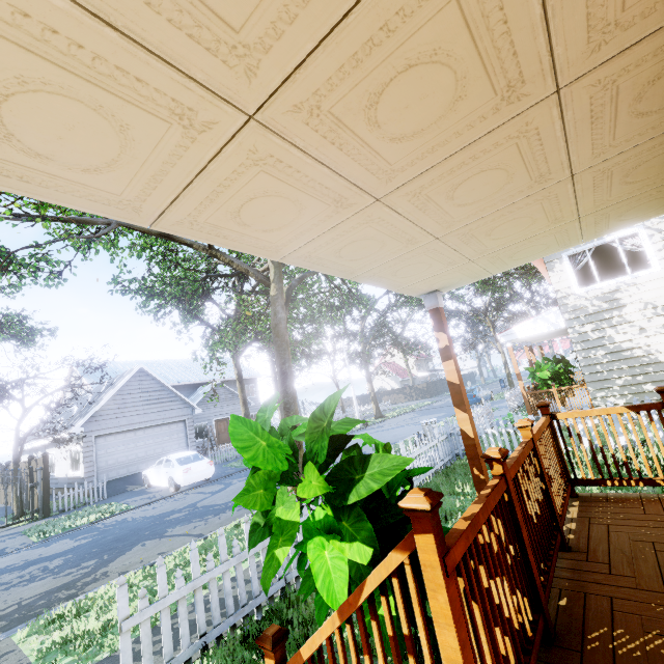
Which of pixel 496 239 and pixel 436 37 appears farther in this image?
pixel 496 239

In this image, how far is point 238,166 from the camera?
5.30ft

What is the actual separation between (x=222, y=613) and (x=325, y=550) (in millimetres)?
3993

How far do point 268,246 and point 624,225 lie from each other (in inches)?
149

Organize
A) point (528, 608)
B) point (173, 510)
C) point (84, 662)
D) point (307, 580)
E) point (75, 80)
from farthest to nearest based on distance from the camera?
1. point (173, 510)
2. point (84, 662)
3. point (307, 580)
4. point (528, 608)
5. point (75, 80)

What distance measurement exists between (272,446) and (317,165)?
1679 mm

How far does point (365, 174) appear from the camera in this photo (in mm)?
1869

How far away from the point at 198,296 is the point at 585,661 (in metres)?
21.5

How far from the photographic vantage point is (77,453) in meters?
17.8

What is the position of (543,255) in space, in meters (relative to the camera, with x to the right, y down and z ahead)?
(2.57, -0.93, 4.04)

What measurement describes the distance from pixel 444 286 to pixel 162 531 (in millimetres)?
9935

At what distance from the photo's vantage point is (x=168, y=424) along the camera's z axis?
20719 mm

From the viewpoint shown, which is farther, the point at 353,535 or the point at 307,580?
the point at 307,580

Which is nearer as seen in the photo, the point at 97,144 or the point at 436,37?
the point at 436,37

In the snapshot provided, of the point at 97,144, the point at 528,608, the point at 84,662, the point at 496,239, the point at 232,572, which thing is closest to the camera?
the point at 97,144

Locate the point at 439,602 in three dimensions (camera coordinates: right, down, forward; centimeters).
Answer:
(42, 105, 129)

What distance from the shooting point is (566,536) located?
9.93 ft

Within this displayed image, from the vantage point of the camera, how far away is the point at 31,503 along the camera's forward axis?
13.9 m

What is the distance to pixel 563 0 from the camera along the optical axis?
1.15m

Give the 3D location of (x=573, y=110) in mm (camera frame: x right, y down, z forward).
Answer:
(1230, -1130, 1693)

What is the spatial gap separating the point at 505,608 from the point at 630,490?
5.60 meters

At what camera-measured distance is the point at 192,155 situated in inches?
58.7

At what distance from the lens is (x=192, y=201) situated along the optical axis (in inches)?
71.0
